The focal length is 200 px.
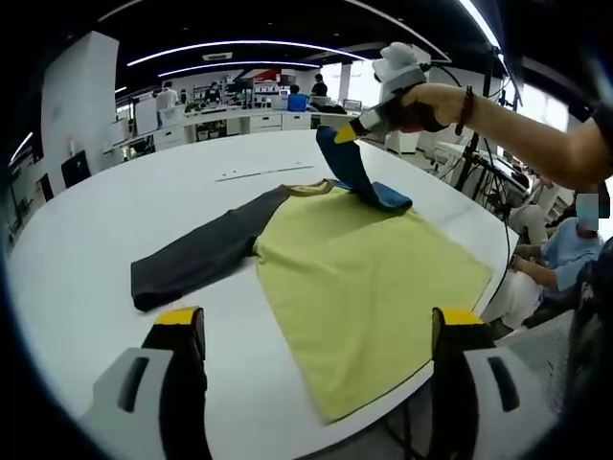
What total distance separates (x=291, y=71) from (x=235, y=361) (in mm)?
7558

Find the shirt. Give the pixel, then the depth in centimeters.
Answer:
(364, 278), 26.3 centimeters

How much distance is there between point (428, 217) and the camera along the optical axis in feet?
1.363

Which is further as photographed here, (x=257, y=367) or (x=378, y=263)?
(x=378, y=263)

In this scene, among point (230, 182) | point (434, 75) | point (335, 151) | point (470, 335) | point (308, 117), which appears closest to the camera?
point (470, 335)

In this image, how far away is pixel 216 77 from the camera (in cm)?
440.7

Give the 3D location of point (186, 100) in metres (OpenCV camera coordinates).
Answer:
(-3.681, -3.592, 4.023)

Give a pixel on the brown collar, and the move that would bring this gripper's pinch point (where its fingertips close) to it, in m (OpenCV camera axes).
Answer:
(308, 189), offset (-0.013, -0.134, 0.322)

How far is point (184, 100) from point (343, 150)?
6360 mm

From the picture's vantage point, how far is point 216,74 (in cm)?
435.0

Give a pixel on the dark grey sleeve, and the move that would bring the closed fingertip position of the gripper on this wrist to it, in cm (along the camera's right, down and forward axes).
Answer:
[196,259], offset (-17.0, -0.3, 13.1)

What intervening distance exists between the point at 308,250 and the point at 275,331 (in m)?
0.128

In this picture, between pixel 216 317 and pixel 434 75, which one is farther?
pixel 434 75

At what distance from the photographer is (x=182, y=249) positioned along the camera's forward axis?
268 mm

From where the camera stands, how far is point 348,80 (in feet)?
16.611

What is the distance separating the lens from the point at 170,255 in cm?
25.3

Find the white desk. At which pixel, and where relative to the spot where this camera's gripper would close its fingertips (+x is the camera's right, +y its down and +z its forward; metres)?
(144, 201), offset (-0.440, -0.115, 0.254)

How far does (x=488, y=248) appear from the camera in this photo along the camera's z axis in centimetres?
33.5

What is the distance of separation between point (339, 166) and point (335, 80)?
6.933 m

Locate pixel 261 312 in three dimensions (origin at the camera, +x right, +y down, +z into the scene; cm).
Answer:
(-6.3, 9.8, 21.1)

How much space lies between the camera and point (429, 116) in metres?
0.221
